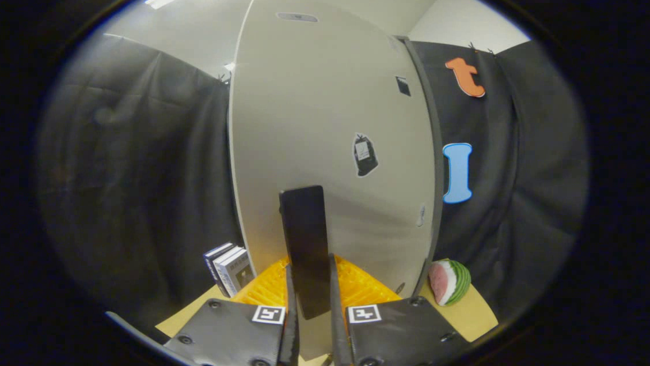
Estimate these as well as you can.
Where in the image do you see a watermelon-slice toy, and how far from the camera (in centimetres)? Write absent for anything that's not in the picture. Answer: (449, 281), 47.2 centimeters
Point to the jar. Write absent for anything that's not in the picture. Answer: absent
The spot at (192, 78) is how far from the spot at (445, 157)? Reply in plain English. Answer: Between the spot at (445, 157) and the spot at (192, 78), the distance is 131.1 centimeters.
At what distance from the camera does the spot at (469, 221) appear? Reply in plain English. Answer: The spot at (469, 221) has a depth from the camera of 71.0 centimeters.
